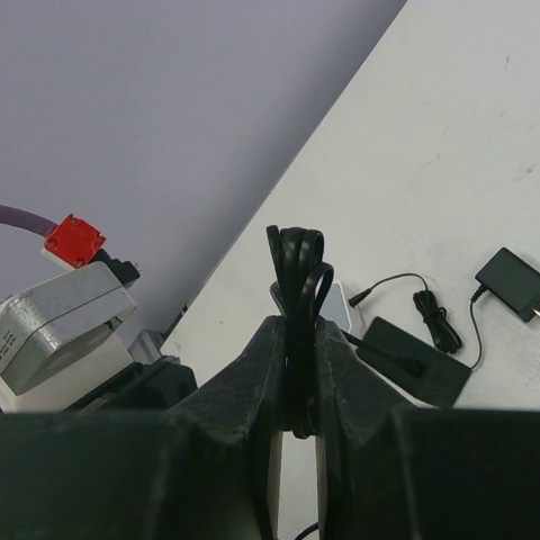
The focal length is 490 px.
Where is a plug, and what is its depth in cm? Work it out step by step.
Pixel: (507, 276)
Edges: (507, 305), (534, 269)
Apparent size = √((534 − 507)² + (305 − 269)²) = 45 px
Real size ≈ 3.4 cm
Depth = focal length × real size / apparent size = 490 × 3.4 / 45 = 37.0 cm
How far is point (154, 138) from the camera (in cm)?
57.4
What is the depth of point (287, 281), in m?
0.136
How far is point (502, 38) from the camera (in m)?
0.498
